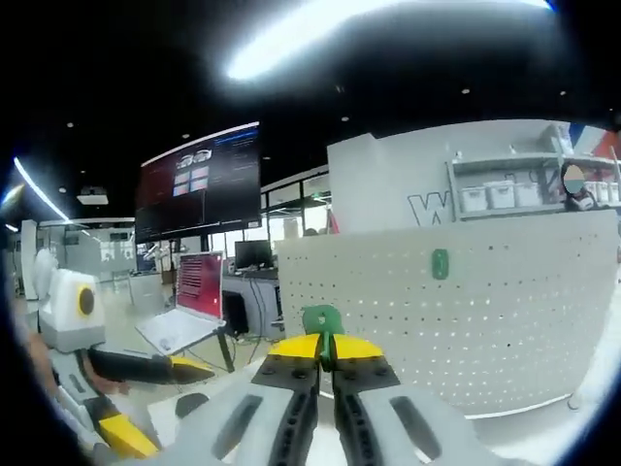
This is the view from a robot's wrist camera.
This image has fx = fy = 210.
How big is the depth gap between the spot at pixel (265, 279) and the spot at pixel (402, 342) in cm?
209 cm.
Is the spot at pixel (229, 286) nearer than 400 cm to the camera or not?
Yes.
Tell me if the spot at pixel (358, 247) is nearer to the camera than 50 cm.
Yes.
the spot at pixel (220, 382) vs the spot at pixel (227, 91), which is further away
The spot at pixel (227, 91).
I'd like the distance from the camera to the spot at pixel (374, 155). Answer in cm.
270 cm.
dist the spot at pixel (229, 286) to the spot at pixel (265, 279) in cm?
70 cm.
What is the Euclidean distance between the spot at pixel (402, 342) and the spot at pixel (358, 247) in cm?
18 cm.
